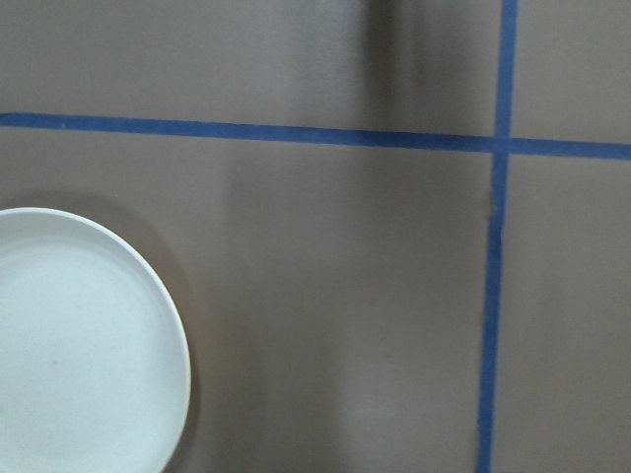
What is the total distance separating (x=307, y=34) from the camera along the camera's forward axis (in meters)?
0.297

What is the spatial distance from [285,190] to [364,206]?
5.2cm

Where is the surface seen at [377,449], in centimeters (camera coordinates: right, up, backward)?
(3.9, -13.9, -29.5)

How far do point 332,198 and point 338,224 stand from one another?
0.017 m

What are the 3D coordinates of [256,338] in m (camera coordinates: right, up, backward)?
(-0.039, -0.068, -0.300)

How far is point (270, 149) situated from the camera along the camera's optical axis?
0.298 metres

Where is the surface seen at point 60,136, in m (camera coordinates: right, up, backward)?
(-0.173, 0.067, -0.308)

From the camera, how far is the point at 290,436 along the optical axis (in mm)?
299

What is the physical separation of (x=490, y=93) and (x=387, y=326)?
16.2 centimetres

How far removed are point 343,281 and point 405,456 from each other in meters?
0.120

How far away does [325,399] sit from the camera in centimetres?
29.7

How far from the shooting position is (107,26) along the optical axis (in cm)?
30.5

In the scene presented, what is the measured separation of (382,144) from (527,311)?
0.141 meters

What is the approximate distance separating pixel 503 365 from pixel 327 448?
0.410 feet

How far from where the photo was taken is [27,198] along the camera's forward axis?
310mm

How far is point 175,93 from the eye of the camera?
30.3 centimetres

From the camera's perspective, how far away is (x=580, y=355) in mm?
286

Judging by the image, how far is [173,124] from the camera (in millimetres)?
303
